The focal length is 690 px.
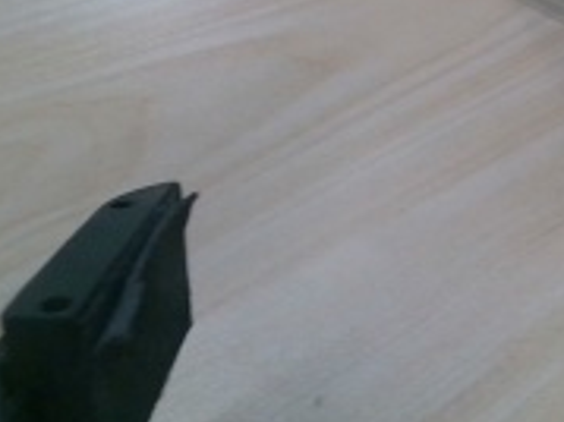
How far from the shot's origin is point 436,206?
177mm

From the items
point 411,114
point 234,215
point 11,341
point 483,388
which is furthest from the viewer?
point 411,114

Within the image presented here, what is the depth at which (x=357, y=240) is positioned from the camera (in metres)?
0.170

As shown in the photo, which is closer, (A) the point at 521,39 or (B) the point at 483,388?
(B) the point at 483,388

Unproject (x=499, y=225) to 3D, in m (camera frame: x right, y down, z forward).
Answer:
(0.057, 0.004, 0.175)

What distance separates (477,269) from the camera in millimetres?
168

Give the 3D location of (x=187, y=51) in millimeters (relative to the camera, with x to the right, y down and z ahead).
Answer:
(-27, -46, 200)

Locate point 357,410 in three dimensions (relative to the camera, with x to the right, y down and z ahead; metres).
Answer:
(0.017, 0.043, 0.148)

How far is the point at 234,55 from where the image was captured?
0.201 m

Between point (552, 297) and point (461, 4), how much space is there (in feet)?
0.344

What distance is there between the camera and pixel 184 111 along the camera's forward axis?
188 mm

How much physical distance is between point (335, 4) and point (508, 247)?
0.314 feet

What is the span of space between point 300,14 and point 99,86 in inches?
2.57

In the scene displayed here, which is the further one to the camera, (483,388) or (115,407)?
(483,388)

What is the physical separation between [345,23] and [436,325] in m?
0.101

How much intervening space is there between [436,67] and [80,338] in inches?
6.30

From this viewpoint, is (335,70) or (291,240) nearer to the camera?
(291,240)

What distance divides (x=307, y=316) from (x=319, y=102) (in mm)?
65

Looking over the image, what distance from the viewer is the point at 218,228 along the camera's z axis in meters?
0.170

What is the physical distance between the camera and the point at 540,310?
0.162m

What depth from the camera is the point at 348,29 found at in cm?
20.9

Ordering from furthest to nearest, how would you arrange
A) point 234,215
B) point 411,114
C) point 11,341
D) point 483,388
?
point 411,114 → point 234,215 → point 483,388 → point 11,341

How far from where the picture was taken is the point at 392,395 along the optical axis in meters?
0.150
